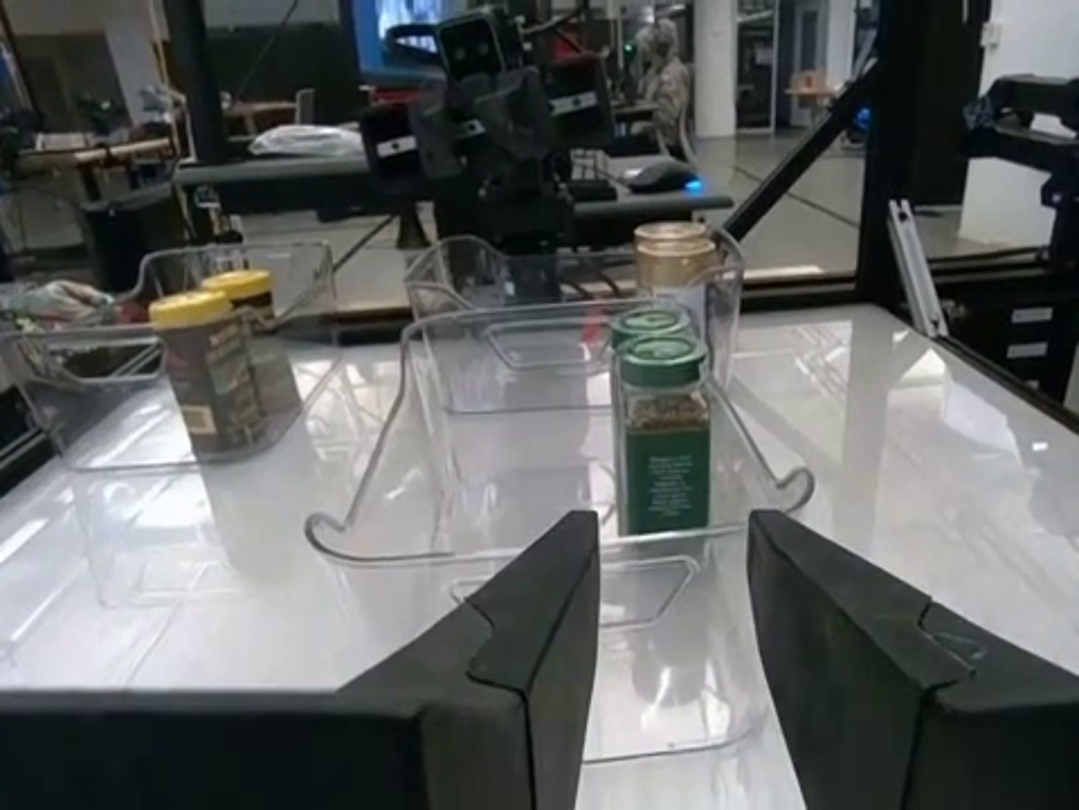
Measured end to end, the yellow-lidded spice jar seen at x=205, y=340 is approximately 11.4cm.
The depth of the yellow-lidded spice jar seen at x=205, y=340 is 49.0cm.
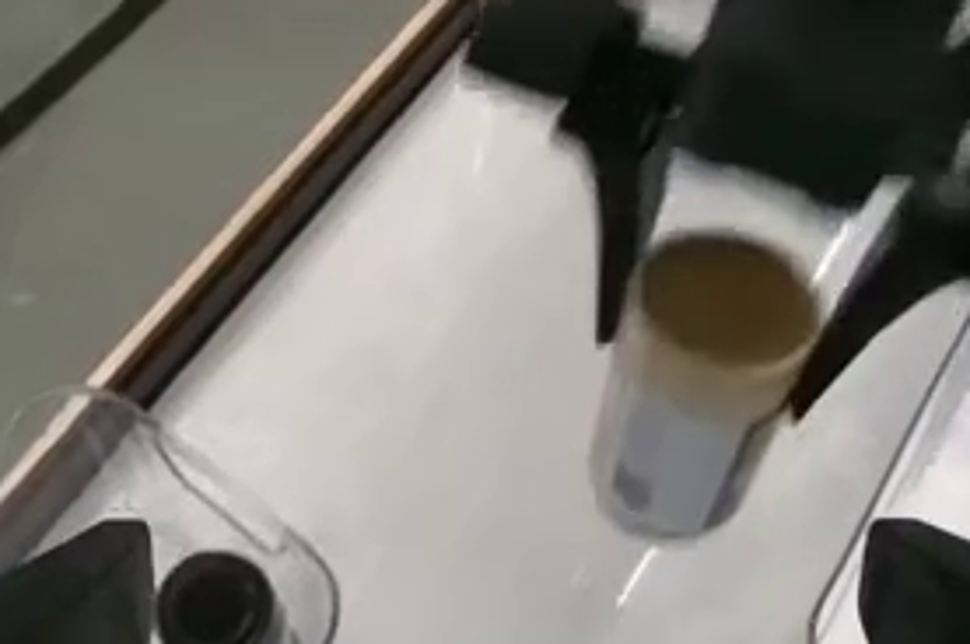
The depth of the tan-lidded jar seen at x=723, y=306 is 33.1cm.
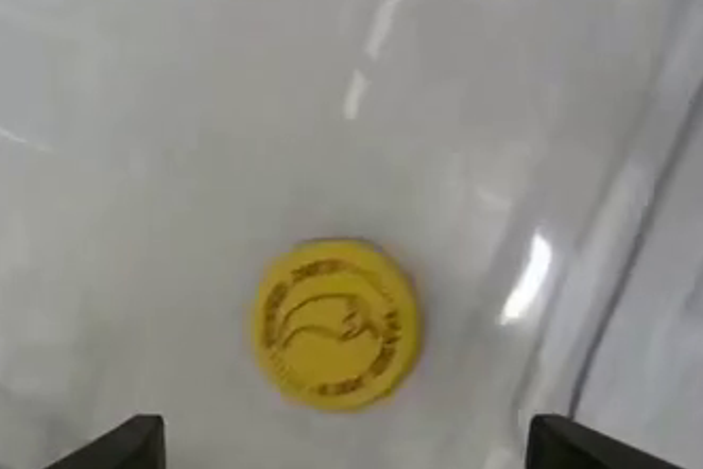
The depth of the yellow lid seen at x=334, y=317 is 18.6cm.
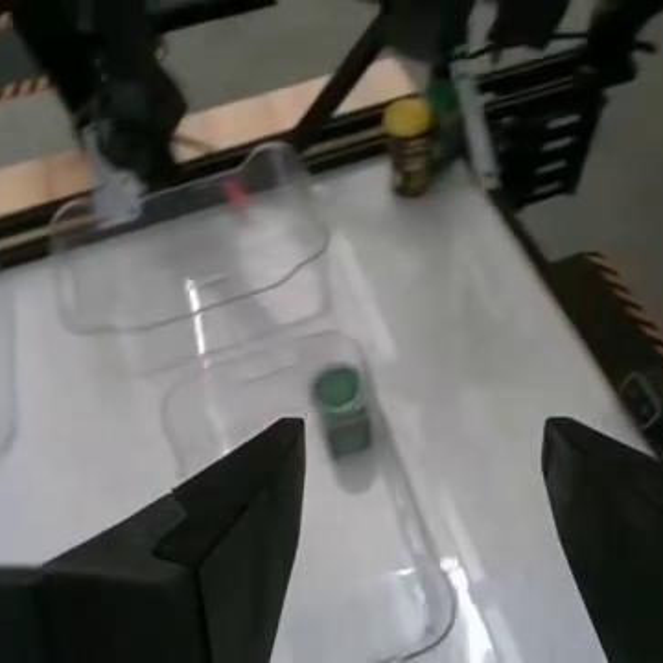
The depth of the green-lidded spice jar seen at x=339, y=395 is 47.0cm.
